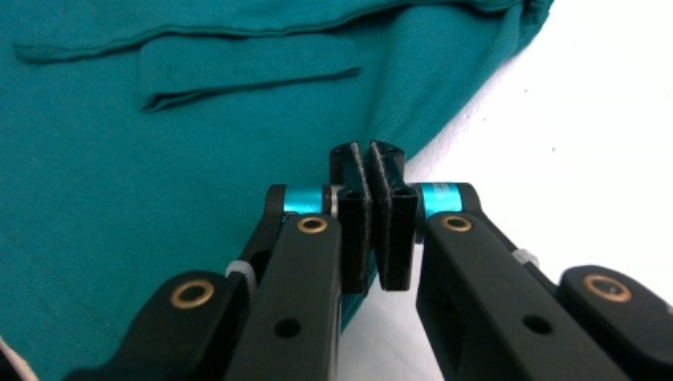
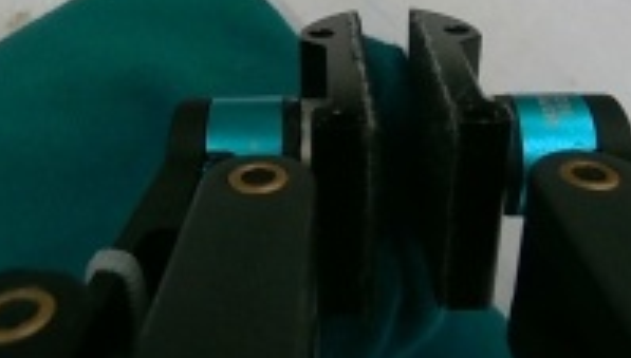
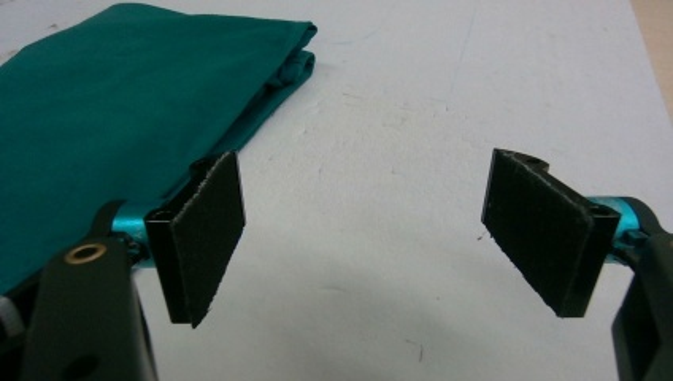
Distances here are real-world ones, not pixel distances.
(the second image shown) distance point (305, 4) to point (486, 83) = 0.061 meters.
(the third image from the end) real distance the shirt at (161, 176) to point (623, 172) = 0.183 meters.
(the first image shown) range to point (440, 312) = 0.074 meters.
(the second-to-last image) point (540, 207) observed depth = 0.075 meters.
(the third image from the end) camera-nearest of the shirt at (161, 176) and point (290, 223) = Point (290, 223).
